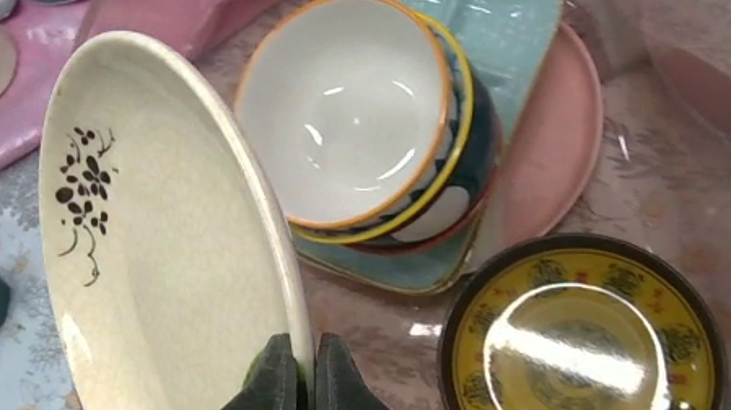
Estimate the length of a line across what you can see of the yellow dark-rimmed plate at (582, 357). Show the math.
Real span ≈ 14.8 cm
Edge pixels: (440, 347), (721, 352)
Span in the image = √((721 - 440)² + (352 - 347)²) = 281 px
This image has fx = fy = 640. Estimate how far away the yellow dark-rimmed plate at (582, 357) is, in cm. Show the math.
Depth = focal length · real span / span in the image = 640 · 14.8 / 281 = 33.7 cm
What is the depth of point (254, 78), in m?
0.320
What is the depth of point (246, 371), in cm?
17.8
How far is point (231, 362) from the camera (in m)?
0.184
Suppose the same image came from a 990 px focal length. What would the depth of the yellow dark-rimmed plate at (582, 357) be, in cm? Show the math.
Depth = focal length · real span / span in the image = 990 · 14.8 / 281 = 52.1 cm
